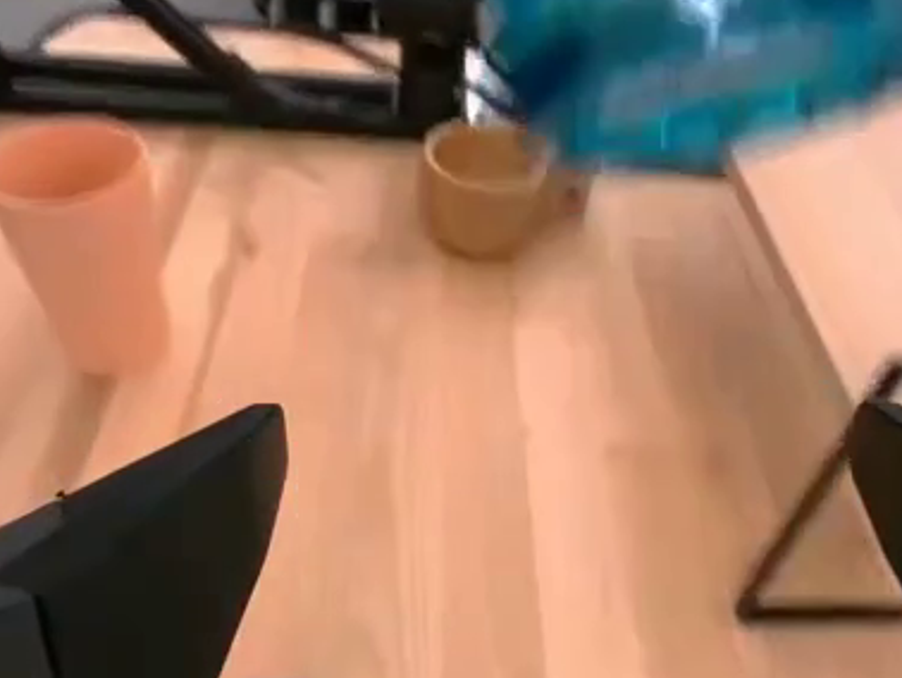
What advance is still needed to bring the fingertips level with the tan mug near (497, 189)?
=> ~414 millimetres
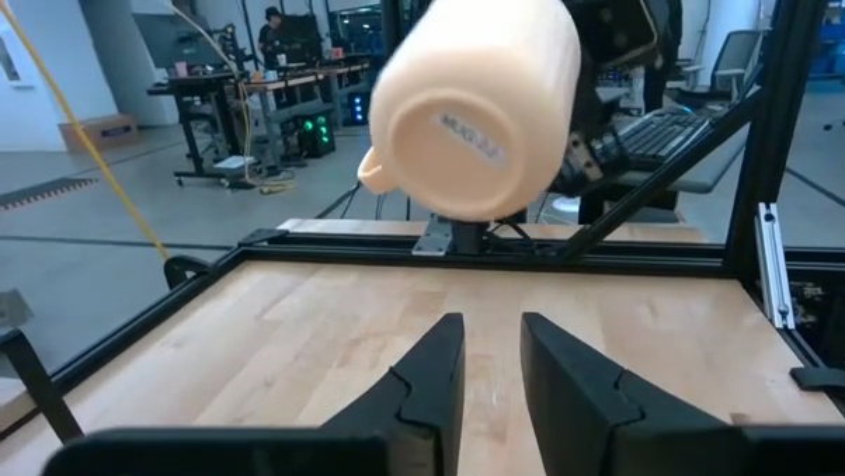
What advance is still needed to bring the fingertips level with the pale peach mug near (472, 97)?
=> ~73 millimetres
